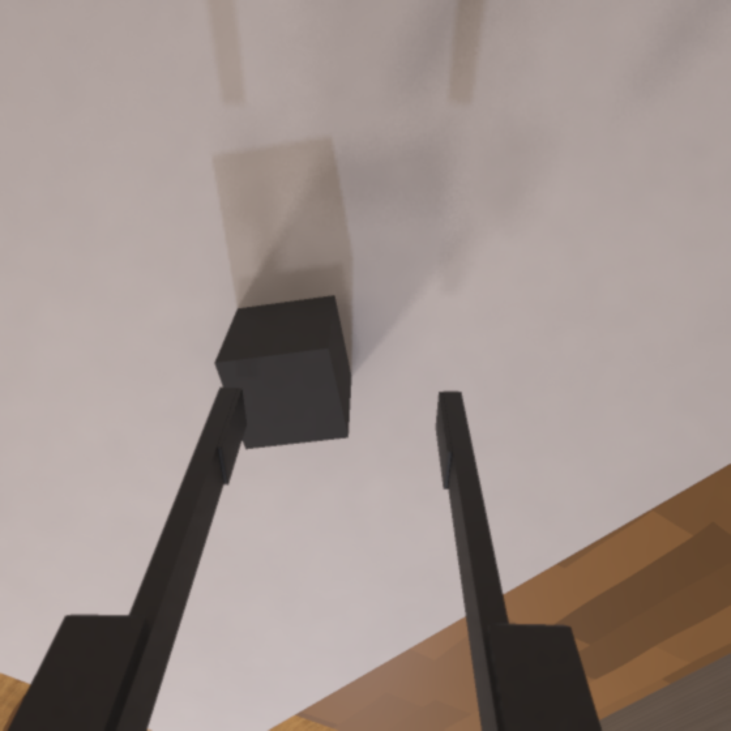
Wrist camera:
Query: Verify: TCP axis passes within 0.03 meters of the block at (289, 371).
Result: yep
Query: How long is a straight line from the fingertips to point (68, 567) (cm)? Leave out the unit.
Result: 23.1
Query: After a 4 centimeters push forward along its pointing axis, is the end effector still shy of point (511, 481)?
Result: yep
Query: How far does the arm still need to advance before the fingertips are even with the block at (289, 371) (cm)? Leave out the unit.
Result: 1.8
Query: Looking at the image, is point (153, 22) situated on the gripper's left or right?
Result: left
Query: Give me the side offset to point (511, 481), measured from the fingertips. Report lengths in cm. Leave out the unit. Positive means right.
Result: 7.8
